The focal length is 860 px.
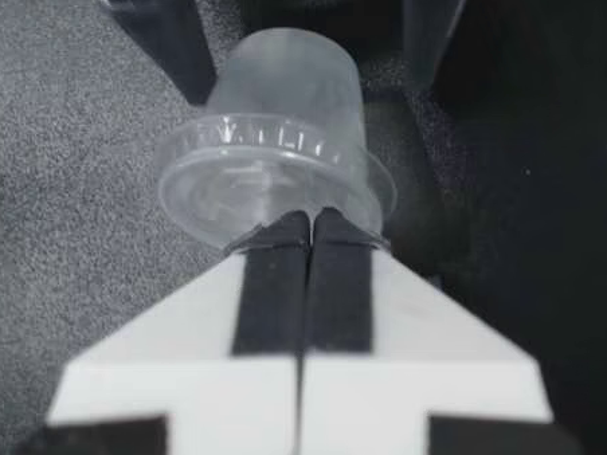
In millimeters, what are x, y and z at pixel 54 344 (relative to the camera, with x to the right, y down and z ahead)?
(-58, 27, 200)

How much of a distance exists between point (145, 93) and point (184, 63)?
4.5 cm

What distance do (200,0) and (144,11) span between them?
0.059 meters

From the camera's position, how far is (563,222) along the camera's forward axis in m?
0.165

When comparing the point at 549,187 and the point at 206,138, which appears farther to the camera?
the point at 549,187

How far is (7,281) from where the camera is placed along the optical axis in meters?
0.208

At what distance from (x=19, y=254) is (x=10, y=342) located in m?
0.021

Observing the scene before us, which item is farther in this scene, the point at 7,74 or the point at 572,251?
the point at 7,74

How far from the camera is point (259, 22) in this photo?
7.74 inches

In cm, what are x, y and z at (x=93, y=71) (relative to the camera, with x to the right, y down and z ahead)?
(-5.1, -3.8, 20.9)

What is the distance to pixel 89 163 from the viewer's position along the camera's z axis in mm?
205

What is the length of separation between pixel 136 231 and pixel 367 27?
6.9 centimetres

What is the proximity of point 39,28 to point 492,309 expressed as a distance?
0.133m

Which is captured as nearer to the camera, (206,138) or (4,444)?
(206,138)

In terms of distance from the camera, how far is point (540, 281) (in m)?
0.164

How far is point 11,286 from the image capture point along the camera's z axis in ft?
0.679

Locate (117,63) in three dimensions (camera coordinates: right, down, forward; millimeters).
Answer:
(-45, -40, 207)

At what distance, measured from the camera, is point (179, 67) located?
6.33 inches

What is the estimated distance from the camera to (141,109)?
20.2 cm

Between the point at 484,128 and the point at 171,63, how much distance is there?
0.064 metres

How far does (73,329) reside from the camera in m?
0.199

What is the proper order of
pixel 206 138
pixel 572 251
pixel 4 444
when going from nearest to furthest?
1. pixel 206 138
2. pixel 572 251
3. pixel 4 444

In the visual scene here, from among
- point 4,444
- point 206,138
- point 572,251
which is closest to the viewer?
point 206,138
